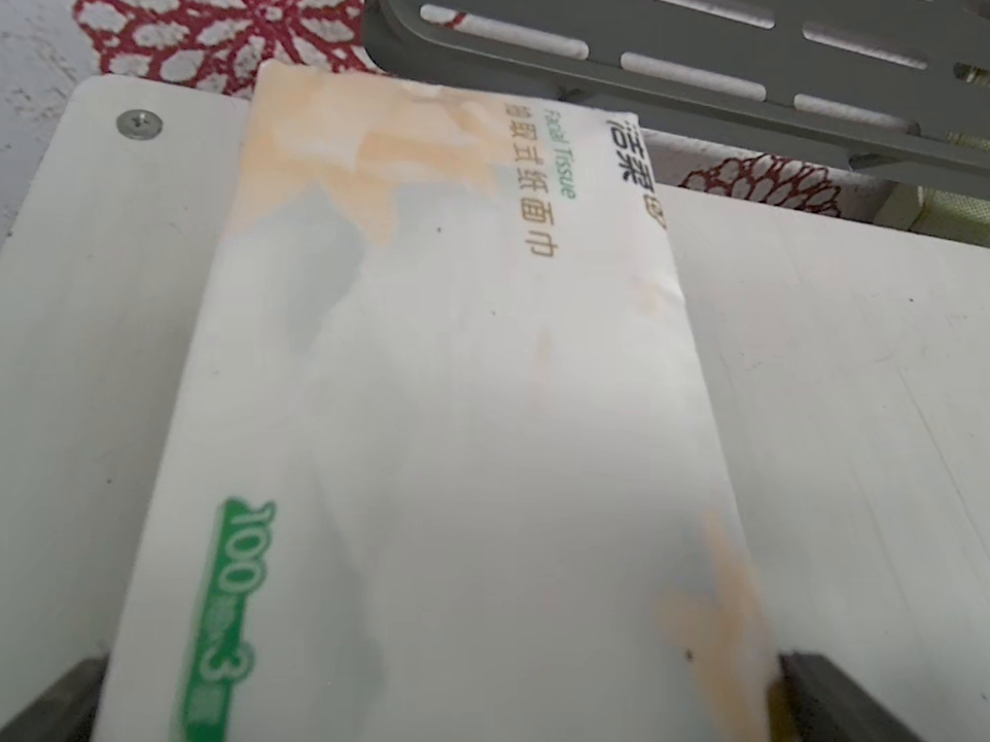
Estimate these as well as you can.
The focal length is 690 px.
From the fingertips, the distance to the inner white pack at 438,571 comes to 2.3 centimetres.
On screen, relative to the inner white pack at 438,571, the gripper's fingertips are lower.
